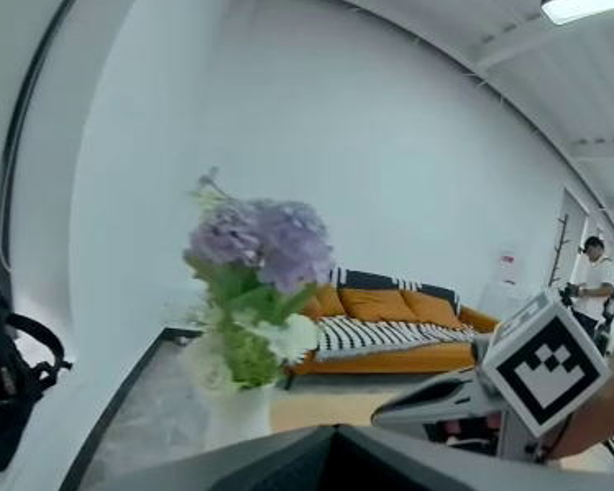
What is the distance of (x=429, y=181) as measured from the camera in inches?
74.67

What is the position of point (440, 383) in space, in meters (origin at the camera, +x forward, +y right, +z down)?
(0.189, 0.128, 0.126)

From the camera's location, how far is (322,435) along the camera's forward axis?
0.259 ft

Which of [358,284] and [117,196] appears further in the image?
[358,284]

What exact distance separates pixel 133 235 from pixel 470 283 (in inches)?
102.38

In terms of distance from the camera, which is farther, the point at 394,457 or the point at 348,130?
the point at 348,130

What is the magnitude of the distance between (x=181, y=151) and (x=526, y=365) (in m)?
1.66

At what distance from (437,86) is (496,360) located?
7.995 ft

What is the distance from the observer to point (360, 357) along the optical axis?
117.2 centimetres

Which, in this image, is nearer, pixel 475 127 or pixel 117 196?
pixel 117 196

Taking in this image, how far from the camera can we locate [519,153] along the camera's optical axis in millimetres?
2101

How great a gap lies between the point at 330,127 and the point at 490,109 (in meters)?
1.65

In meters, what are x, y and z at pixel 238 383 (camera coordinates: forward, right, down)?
(0.194, -0.063, 0.119)

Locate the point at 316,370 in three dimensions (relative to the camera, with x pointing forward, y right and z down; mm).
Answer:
(1138, 39, 625)

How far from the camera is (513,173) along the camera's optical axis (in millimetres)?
2098

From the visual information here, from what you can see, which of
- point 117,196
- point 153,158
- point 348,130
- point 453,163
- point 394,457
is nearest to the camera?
point 394,457

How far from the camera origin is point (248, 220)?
15.9 cm

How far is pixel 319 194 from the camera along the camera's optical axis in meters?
1.73

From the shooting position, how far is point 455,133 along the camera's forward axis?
1.91 meters

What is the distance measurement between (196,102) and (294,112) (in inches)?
24.24

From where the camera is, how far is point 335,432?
0.08 m

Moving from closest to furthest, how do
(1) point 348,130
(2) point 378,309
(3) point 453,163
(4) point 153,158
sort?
1. (4) point 153,158
2. (2) point 378,309
3. (1) point 348,130
4. (3) point 453,163

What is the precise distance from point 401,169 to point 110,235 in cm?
182.6
